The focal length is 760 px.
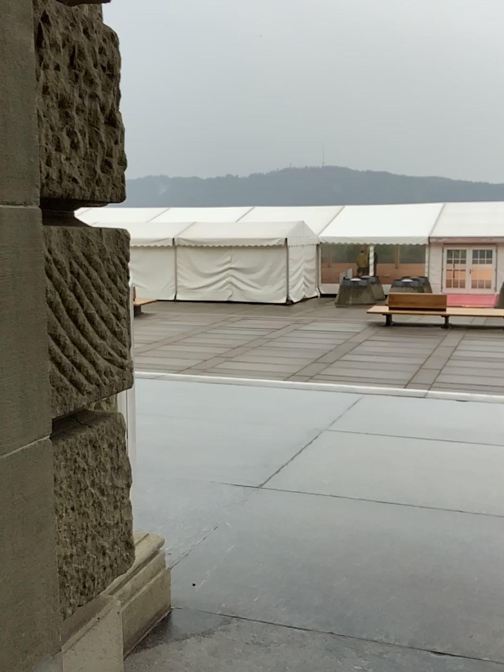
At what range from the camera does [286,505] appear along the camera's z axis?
155 inches

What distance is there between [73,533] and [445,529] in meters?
2.21

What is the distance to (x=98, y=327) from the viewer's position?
6.28 feet

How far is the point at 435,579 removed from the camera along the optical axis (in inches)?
121

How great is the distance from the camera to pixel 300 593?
2.96 m

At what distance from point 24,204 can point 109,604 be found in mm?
1116

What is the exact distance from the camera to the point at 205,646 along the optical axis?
261 cm

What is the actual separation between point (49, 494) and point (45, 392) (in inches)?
9.4

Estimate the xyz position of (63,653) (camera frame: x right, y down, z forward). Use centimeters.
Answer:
(-45, 76, 184)

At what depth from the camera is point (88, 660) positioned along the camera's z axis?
6.54ft

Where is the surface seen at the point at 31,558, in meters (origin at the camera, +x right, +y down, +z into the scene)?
(-0.48, 0.49, 1.67)

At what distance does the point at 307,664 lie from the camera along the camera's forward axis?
2.48 metres

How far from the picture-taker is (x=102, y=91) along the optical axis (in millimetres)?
1822

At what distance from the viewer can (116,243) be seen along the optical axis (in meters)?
2.00

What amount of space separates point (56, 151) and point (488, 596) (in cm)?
230

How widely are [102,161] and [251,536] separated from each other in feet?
7.23

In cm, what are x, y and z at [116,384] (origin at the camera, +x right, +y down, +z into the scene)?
(-36, 13, 203)
